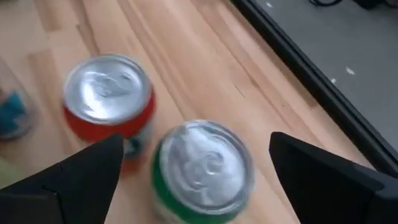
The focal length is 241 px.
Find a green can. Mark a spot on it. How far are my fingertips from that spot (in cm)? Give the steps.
Where the fingertips would meet: at (200, 140), depth ≈ 10.9 cm
Green can: at (199, 174), depth ≈ 13.4 cm
Forward = object depth - fingertip depth = 13.4 - 10.9 = 2.5 cm
Right of the fingertips ≈ 0.2 cm
Down from the fingertips ≈ 2.3 cm
Distance = √(forward² + right² + down²) = √(2.5² + 0.2² + 2.3²) = 3.4 cm
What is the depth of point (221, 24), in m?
0.38
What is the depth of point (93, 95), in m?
0.15
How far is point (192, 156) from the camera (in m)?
0.14
